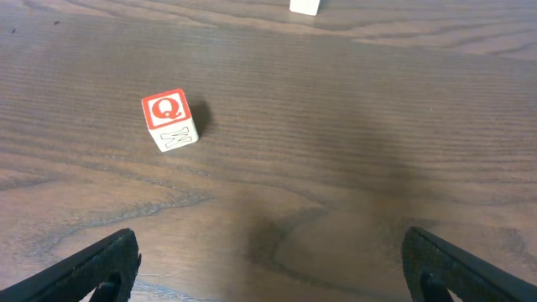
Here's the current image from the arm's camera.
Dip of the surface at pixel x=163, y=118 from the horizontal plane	1 deg
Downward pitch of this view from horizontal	61 deg
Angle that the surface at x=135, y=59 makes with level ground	0 deg
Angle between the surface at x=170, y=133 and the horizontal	90 deg
